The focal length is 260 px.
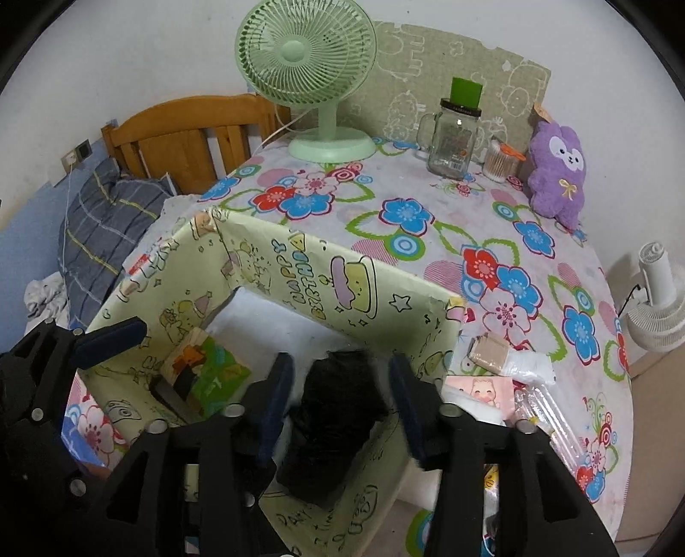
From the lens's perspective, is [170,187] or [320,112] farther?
[170,187]

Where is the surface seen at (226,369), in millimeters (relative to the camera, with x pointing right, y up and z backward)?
(-82, -55, -172)

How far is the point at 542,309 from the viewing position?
0.808ft

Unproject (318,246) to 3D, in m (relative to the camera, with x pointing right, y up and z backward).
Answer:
(-0.013, 0.028, -0.157)

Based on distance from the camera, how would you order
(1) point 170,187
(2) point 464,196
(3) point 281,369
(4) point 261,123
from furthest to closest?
(1) point 170,187, (4) point 261,123, (2) point 464,196, (3) point 281,369

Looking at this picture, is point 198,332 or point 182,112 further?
point 182,112

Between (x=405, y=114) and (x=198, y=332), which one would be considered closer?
(x=198, y=332)

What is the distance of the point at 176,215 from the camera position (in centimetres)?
48.8

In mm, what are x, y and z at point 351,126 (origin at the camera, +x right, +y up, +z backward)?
(25, 388, -526)

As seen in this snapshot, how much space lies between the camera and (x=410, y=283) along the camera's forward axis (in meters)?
0.141

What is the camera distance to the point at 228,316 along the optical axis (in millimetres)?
227

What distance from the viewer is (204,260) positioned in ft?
0.632

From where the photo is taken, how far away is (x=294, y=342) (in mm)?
214

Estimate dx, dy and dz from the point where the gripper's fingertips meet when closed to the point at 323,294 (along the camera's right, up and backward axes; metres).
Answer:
(-0.013, 0.036, -0.054)

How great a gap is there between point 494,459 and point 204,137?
0.900m

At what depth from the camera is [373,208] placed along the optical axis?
13.53 inches

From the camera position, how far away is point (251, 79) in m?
0.303

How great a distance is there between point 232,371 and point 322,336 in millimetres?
78

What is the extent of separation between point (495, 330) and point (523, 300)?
6.8 cm

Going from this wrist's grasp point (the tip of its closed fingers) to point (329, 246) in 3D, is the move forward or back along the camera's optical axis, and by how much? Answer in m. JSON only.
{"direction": "forward", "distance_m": 0.025}

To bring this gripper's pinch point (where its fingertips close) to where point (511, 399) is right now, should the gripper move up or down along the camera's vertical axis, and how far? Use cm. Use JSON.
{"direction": "down", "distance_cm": 5.5}

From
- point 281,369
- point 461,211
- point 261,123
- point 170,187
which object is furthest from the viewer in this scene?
point 170,187

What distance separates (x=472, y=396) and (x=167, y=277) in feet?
0.790

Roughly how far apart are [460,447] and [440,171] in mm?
456

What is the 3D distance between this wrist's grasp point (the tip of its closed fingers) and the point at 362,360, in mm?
37

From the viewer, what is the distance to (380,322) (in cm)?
17.2

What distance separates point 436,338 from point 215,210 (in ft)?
0.577
